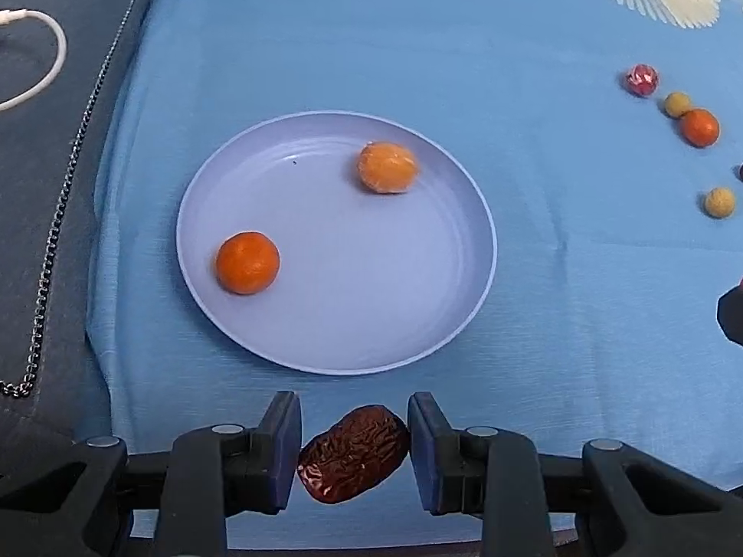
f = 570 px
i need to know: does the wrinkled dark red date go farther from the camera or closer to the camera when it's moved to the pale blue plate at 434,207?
farther
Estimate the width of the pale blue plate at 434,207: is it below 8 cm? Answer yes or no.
no
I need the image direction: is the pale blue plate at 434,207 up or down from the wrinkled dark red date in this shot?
up
